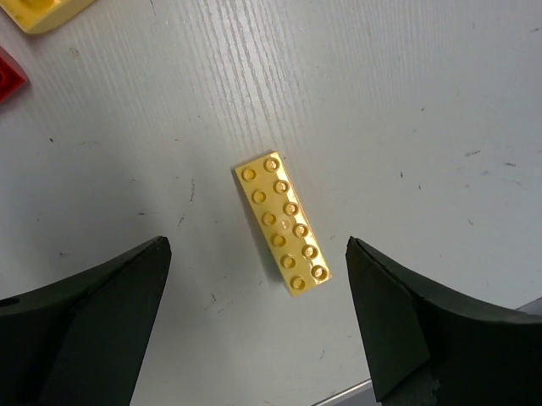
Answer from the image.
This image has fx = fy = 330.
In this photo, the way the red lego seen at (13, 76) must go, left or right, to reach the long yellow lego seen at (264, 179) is right.
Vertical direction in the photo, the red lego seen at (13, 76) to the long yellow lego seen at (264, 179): down.
